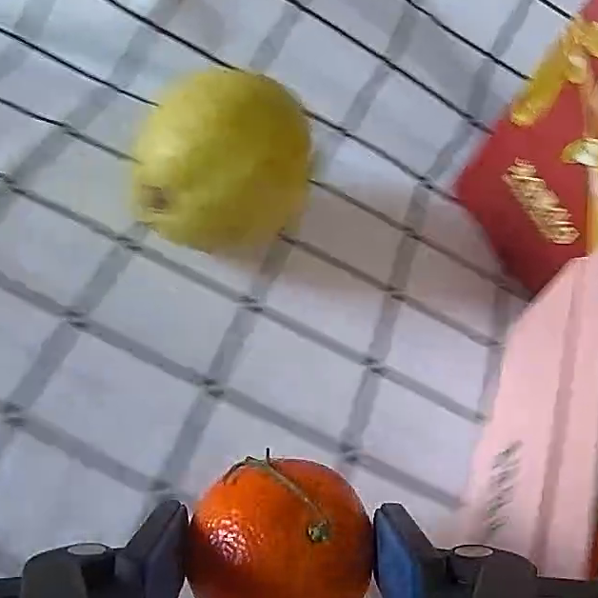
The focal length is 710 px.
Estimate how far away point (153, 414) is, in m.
0.204
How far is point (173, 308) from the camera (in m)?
0.229
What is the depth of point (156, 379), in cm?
21.1
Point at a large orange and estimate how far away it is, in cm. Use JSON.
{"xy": [282, 544], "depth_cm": 11.5}
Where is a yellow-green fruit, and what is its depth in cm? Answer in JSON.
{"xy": [224, 145], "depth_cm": 20.6}
